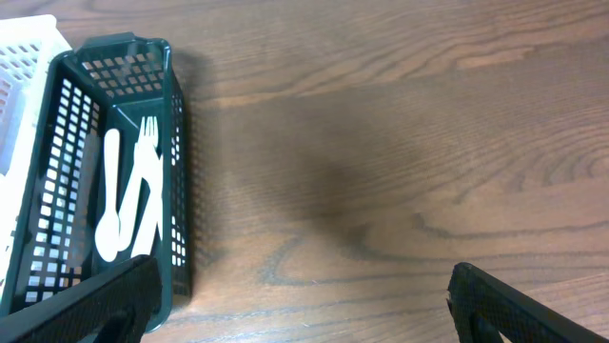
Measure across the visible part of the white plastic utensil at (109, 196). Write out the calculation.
Actual size ~ 15.4 cm
Edges: (104, 260), (116, 130)
Apparent size = sqrt((116 - 104)**2 + (260 - 130)**2) = 131 px
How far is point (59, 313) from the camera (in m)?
0.062
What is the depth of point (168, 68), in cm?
32.5
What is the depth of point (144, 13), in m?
0.473
